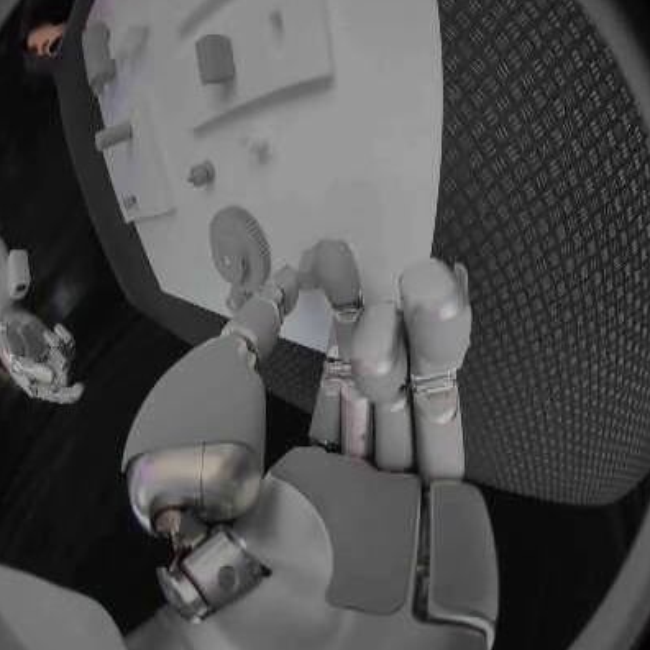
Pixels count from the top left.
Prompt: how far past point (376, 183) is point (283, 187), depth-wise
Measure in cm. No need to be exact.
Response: Estimated 2 cm.

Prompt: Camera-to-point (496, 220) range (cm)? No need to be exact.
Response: It's about 9 cm away.

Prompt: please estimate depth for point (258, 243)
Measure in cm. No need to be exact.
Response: 16 cm.

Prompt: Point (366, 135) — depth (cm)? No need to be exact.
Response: 10 cm or so.

